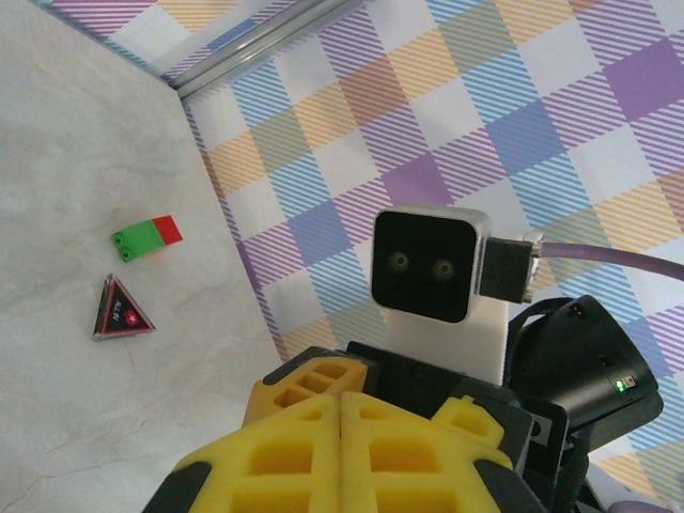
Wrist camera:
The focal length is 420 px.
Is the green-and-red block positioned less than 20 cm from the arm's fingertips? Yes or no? no
